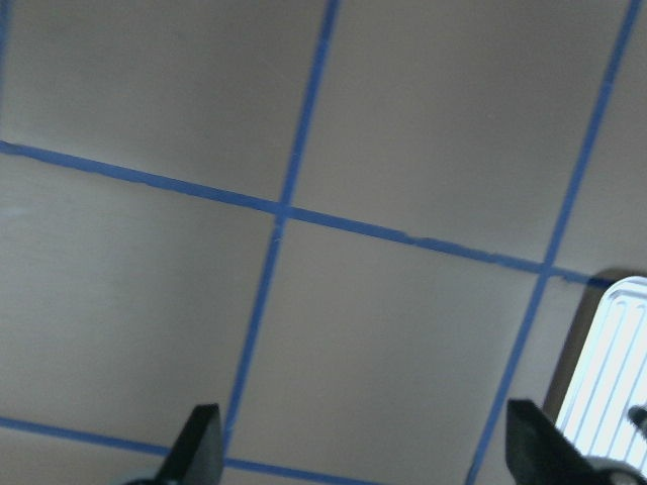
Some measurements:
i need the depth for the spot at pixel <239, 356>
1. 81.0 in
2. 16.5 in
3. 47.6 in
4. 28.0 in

2

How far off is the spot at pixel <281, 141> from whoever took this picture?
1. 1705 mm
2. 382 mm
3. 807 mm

2

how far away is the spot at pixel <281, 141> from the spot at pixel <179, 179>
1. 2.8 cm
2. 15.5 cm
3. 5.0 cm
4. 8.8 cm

4

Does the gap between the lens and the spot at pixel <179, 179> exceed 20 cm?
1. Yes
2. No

1

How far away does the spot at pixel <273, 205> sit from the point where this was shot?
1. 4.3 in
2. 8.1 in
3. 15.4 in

3

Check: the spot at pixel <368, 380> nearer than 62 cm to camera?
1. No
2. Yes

2

